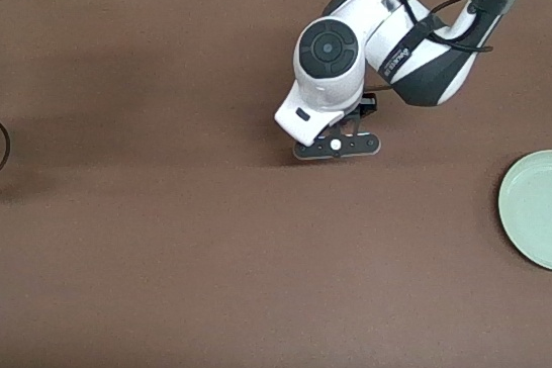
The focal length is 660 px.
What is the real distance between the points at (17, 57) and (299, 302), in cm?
64.1
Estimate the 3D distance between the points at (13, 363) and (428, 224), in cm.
67.9
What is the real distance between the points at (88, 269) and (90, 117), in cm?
25.6
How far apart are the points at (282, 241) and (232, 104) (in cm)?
25.0
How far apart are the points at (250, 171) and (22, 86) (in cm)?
42.3
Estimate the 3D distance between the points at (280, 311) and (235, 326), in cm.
7.3
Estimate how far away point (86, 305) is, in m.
1.022
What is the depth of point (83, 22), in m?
1.180
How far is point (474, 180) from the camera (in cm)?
108.6
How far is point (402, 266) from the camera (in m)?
1.040
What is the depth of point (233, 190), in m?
1.080
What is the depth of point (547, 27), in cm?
117.6
